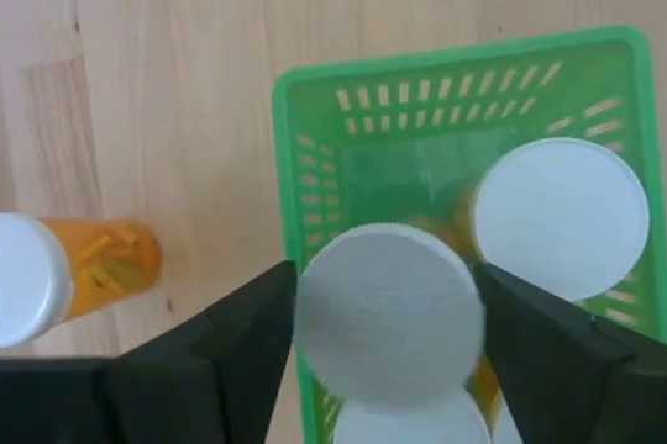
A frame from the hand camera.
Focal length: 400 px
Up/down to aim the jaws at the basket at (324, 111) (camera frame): up
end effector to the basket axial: 5 cm
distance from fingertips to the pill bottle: 2 cm
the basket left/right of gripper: left
